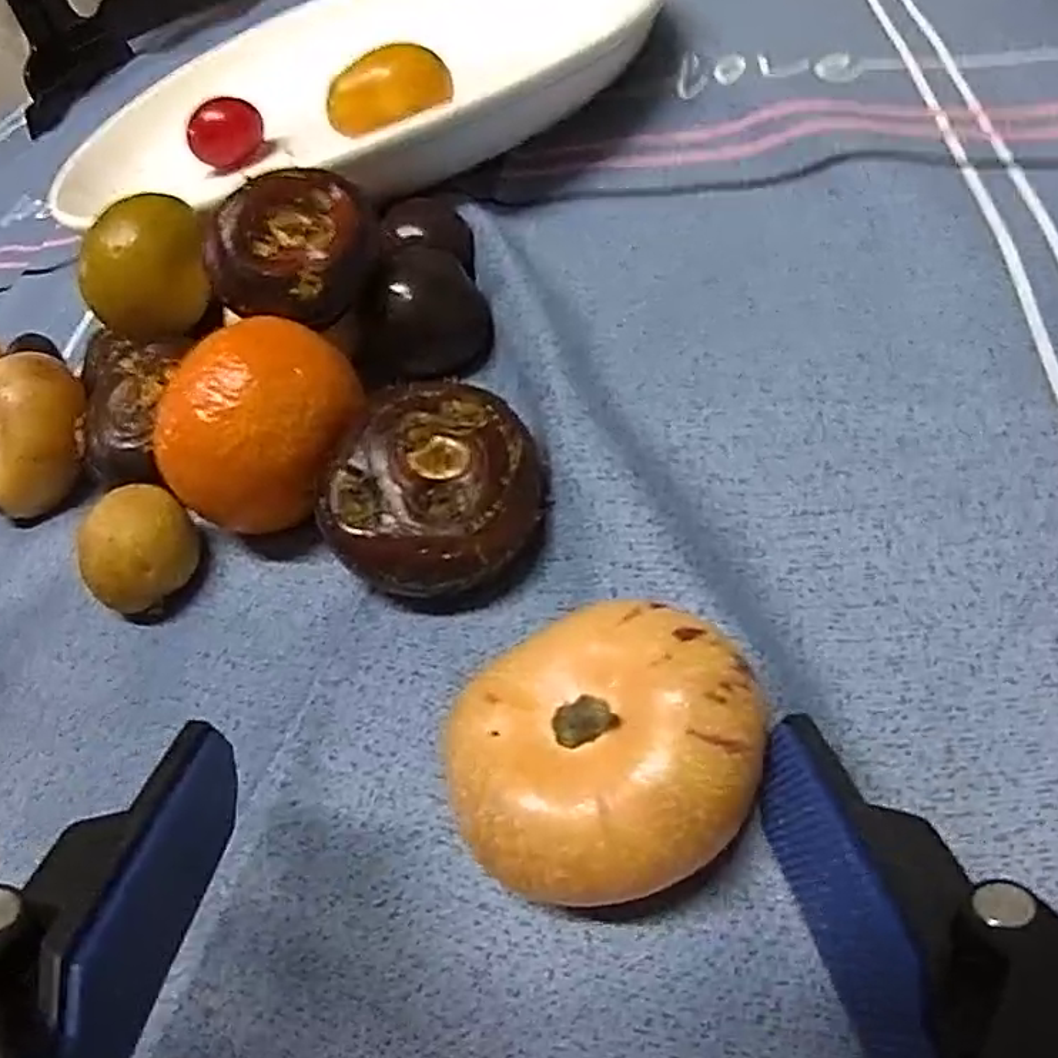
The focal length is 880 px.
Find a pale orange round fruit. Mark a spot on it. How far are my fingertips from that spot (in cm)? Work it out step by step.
Where the fingertips would meet: at (508, 745), depth ≈ 12.9 cm
Pale orange round fruit: at (606, 757), depth ≈ 10.4 cm
Ahead = object depth - fingertip depth = 10.4 - 12.9 = -2.5 cm
Right of the fingertips ≈ 1.2 cm
Down from the fingertips ≈ -0.5 cm
Straight-line distance = √(ahead² + right² + down²) = √((-2.5)² + 1.2² + (-0.5)²) = 2.8 cm
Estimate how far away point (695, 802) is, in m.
0.102
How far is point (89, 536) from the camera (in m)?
0.177
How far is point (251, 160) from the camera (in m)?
0.324
